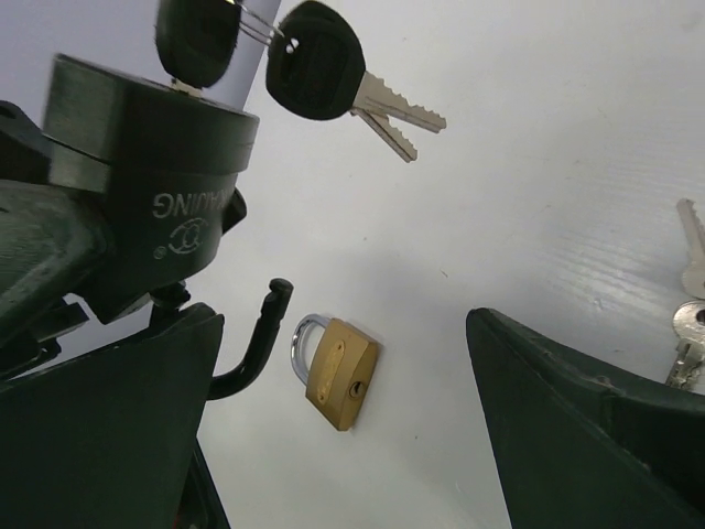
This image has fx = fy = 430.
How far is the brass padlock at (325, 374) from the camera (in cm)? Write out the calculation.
Real size ≈ 6.5 cm
Opposite edges: (315, 405), (344, 322)
Size in the image = √((344 - 315)² + (405 - 322)²) = 88 px
Depth = focal length · real size / size in the image = 430 · 6.5 / 88 = 31.8 cm
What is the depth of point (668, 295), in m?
0.177
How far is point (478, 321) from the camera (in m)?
0.139
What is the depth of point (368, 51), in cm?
41.6
